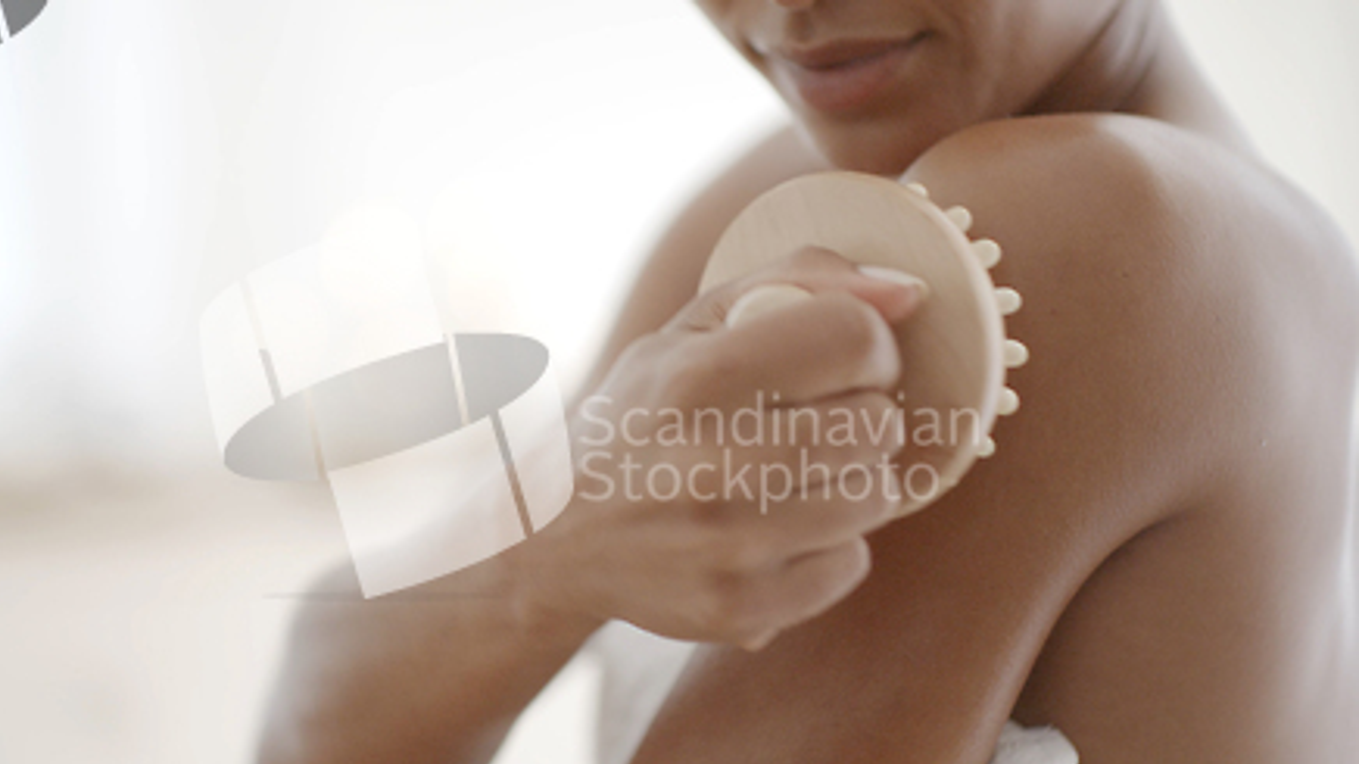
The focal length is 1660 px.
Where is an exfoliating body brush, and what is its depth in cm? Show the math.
Pixel: (927, 338)
Opposite edges: (793, 182), (992, 453)
Apparent size = √((992 − 793)² + (453 − 182)²) = 336 px
True size ≈ 9.0 cm
Depth = focal length × true size / apparent size = 1660 × 9.0 / 336 = 44.5 cm
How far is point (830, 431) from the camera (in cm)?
40.5
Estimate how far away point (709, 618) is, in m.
0.422
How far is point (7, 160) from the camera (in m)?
0.451
